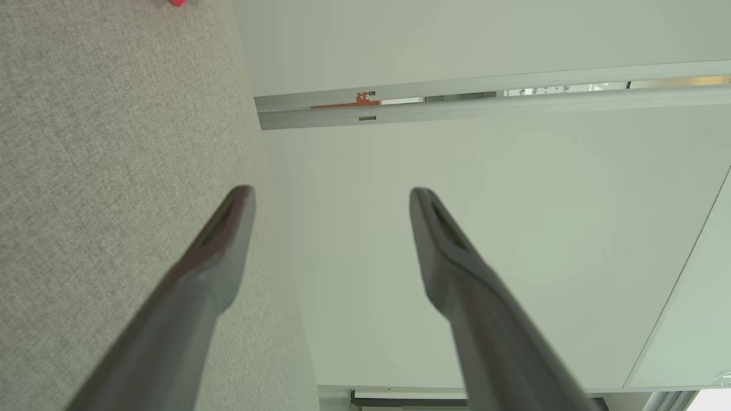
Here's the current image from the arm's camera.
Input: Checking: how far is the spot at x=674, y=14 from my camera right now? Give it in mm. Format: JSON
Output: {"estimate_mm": 652}
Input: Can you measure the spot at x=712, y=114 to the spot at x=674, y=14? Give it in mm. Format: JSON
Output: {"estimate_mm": 231}
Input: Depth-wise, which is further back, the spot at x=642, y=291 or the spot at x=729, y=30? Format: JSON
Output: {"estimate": "spot at x=642, y=291"}
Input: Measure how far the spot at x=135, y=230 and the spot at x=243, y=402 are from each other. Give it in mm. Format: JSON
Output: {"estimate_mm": 216}
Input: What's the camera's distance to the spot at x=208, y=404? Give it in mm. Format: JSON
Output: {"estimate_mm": 272}
